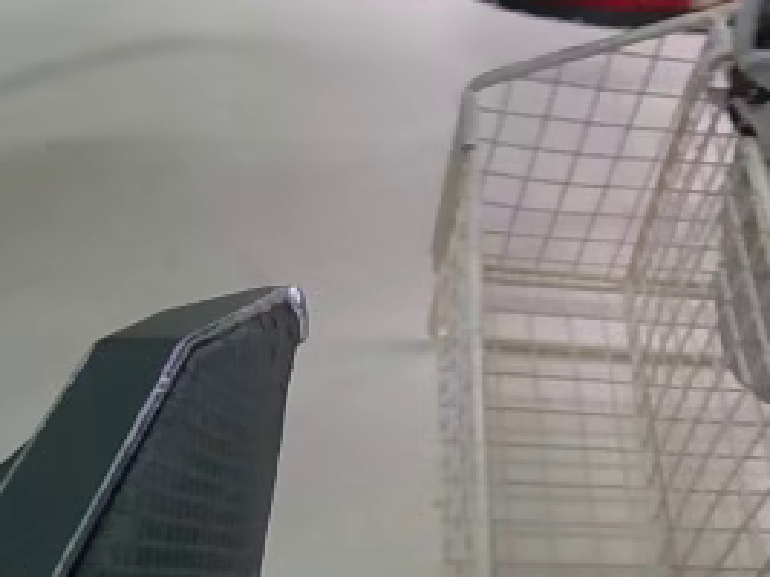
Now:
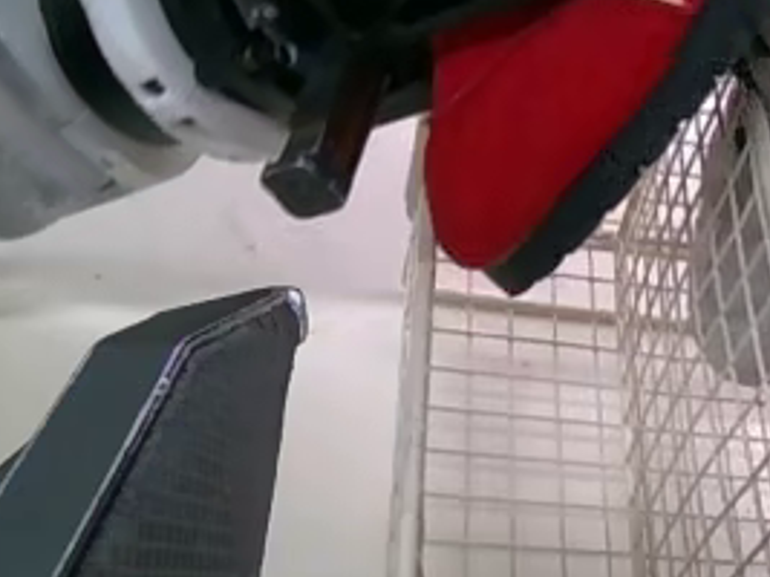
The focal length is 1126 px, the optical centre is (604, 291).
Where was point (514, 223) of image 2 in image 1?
moved
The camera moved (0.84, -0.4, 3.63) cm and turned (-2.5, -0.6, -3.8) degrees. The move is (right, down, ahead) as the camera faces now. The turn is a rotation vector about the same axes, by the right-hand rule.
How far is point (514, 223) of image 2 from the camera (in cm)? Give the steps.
Same point in image 1: it moved, so can't triangulate
Depth by eye ~ 20.9 cm
